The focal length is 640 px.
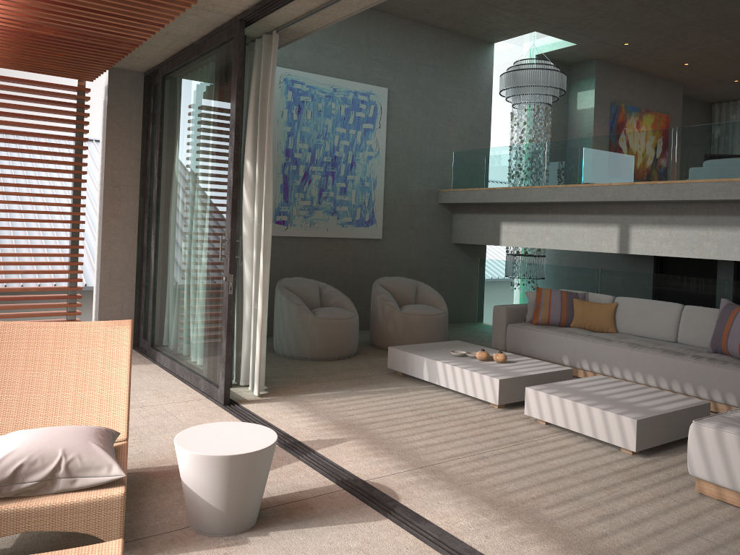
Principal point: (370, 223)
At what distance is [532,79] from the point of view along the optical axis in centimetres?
956

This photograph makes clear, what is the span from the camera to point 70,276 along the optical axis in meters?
6.56

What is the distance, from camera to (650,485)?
357 centimetres

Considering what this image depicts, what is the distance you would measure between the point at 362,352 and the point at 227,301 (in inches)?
102

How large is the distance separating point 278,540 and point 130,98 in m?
5.26

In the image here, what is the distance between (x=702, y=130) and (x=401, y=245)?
13.2 feet

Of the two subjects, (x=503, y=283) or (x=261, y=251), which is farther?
(x=503, y=283)

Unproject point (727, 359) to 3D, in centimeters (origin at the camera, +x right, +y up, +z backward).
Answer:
(298, -113, -533)

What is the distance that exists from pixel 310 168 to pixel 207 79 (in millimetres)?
2773

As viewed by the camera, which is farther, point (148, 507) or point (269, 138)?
point (269, 138)

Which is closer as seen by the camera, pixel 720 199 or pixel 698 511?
pixel 698 511

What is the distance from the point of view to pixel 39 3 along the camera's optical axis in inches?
167

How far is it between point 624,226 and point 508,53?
166 inches

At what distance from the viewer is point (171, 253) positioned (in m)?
5.97

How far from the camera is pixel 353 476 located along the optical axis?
11.7 ft

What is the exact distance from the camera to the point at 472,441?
4.22 metres

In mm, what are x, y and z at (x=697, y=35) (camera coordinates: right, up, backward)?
(4652, 2687, -9085)

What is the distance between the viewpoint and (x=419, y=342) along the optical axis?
23.3ft

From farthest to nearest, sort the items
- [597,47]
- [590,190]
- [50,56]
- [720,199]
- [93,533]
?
[597,47] → [590,190] → [720,199] → [50,56] → [93,533]

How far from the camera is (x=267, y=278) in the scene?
5.19m

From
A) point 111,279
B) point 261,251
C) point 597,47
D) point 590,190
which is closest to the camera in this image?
point 261,251

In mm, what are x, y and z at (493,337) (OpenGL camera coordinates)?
(1363, -1253, -7066)

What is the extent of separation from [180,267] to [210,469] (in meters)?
3.22
